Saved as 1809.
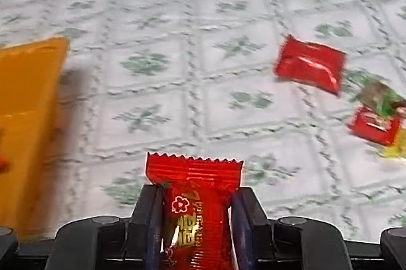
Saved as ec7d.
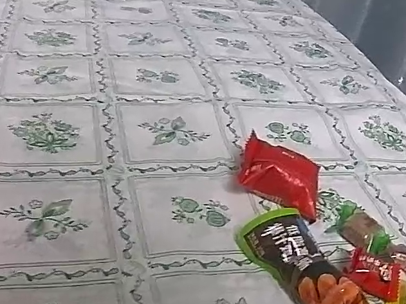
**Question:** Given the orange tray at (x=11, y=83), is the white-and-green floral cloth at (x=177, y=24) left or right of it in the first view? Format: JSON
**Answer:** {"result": "right"}

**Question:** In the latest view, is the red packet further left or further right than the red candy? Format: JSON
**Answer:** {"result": "left"}

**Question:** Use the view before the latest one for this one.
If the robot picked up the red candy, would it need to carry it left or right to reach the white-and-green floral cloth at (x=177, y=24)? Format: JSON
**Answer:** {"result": "left"}

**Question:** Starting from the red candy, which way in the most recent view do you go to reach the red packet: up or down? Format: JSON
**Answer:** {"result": "up"}

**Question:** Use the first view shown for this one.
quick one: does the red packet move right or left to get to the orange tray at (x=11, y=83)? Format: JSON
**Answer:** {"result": "left"}

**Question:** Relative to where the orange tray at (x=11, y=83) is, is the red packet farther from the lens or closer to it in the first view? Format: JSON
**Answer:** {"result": "closer"}

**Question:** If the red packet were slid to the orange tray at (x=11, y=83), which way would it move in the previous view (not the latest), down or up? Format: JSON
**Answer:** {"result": "up"}

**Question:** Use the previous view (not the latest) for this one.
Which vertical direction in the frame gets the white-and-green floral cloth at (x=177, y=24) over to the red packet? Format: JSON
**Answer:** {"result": "down"}

